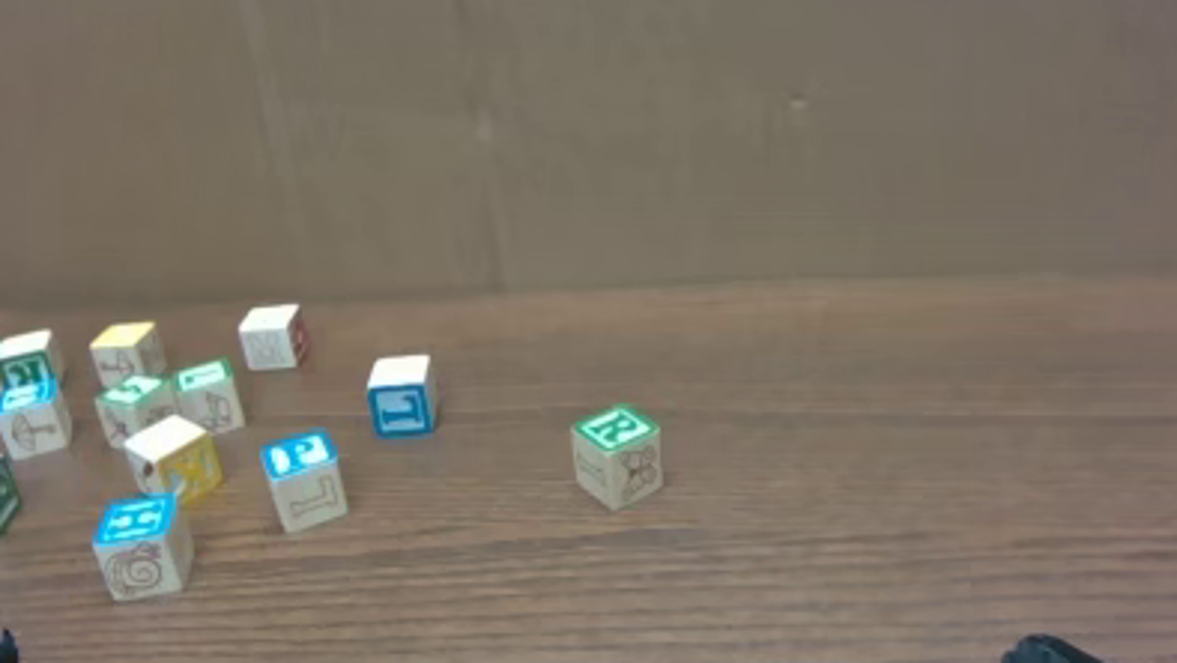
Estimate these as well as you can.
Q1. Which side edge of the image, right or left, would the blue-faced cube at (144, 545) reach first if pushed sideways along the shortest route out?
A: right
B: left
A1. B

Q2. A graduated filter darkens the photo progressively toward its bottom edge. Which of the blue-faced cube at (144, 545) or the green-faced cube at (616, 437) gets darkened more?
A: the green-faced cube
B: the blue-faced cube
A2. B

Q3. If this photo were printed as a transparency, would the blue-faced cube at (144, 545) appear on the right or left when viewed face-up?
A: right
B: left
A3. B

